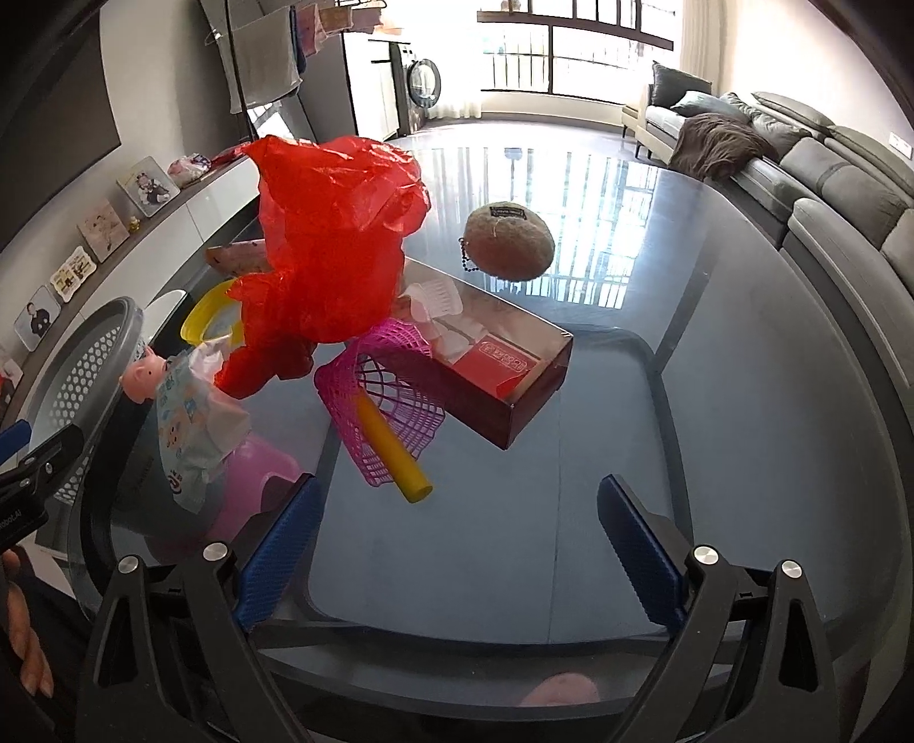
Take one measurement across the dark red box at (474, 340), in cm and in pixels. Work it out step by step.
True size ≈ 6.2 cm
Edges: (442, 407), (497, 296)
Size in pixels = √((497 − 442)² + (407 − 296)²) = 124 px
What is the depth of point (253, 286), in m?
0.155
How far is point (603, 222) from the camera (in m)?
0.303
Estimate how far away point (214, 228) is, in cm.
97.9
